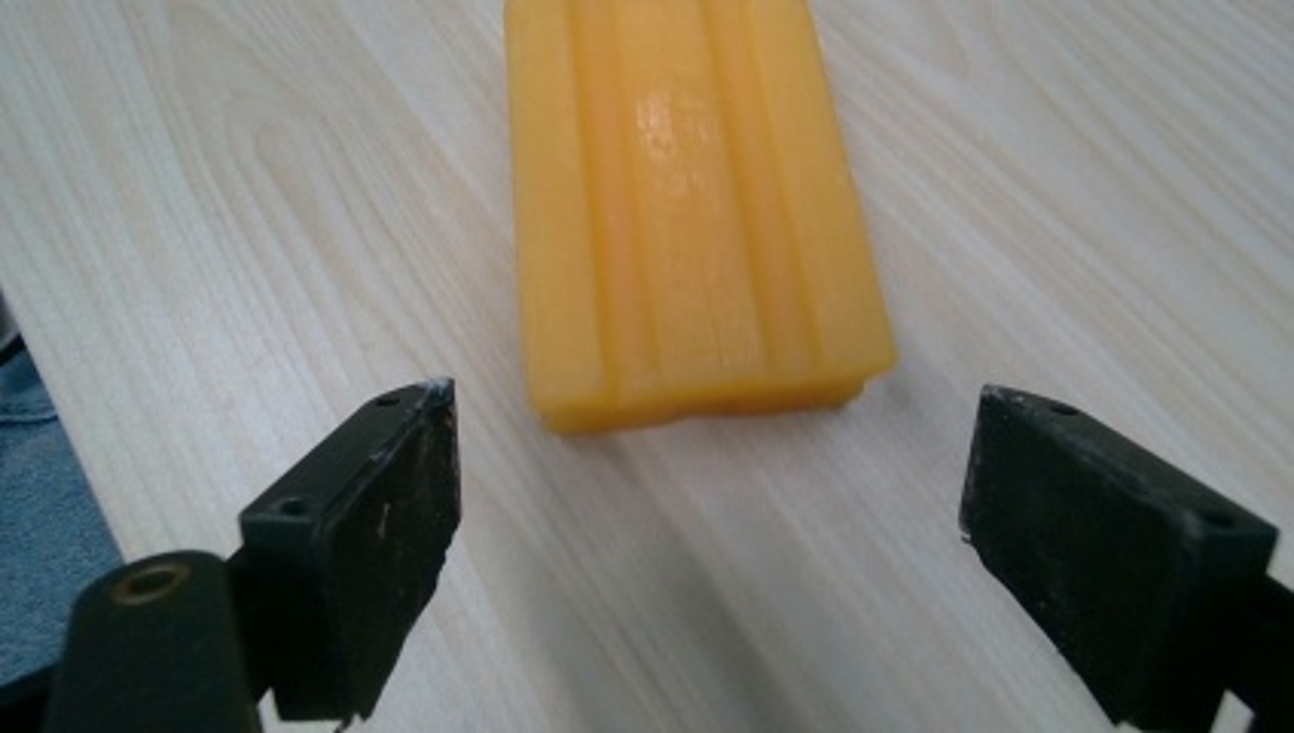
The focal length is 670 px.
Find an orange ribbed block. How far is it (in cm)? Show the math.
Pixel: (703, 309)
Opposite edges: (518, 219), (849, 186)
Apparent span = √((849 − 518)² + (219 − 186)²) = 333 px
True span ≈ 6.8 cm
Distance = focal length × true span / apparent span = 670 × 6.8 / 333 = 13.7 cm
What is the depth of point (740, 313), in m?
0.13
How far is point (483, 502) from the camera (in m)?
0.15
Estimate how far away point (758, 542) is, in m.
0.14
